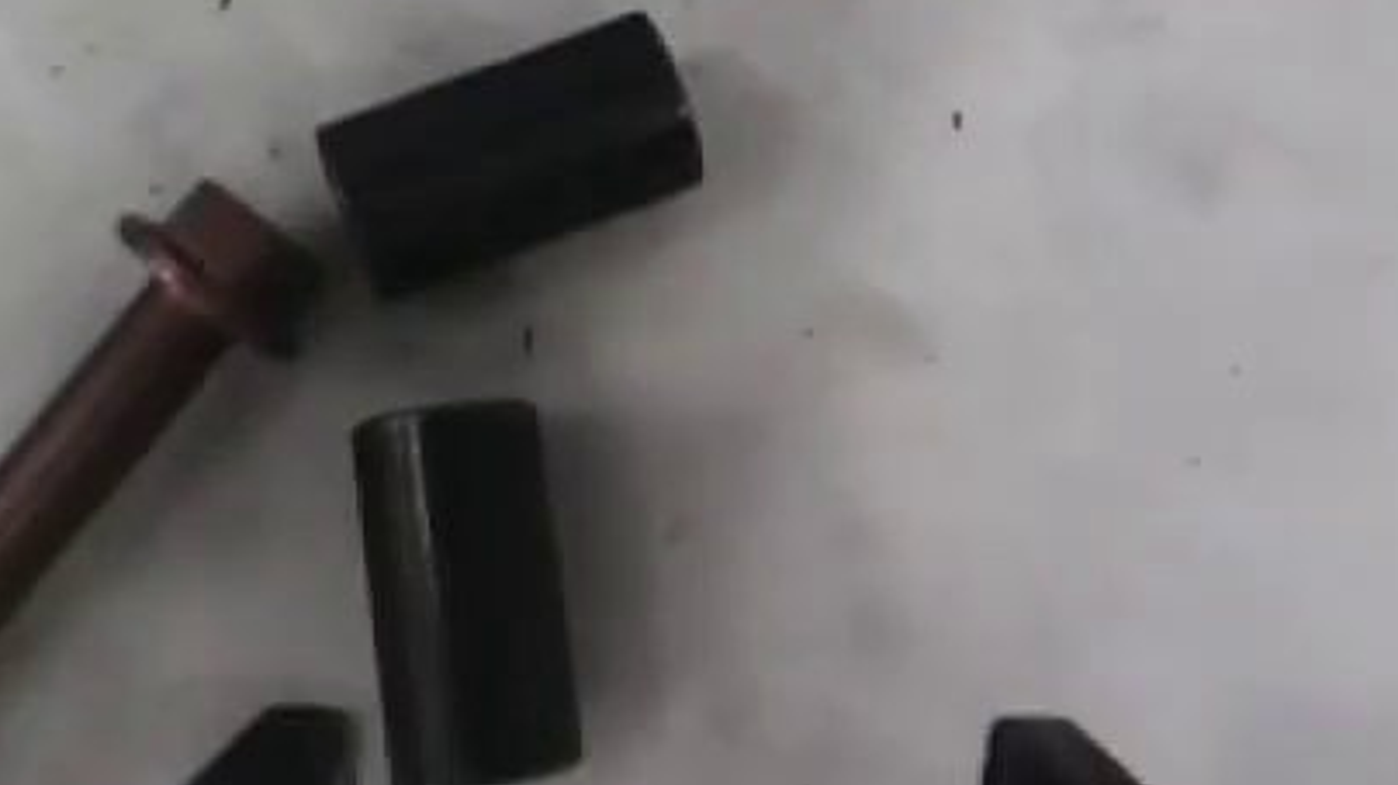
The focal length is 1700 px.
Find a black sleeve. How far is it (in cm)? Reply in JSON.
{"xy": [465, 596], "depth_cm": 15.6}
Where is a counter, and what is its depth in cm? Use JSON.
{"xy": [1271, 316], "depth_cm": 17.6}
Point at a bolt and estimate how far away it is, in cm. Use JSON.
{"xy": [8, 537], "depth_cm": 15.9}
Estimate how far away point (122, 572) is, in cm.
17.0
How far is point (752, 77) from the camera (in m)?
0.178
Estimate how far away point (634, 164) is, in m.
0.162
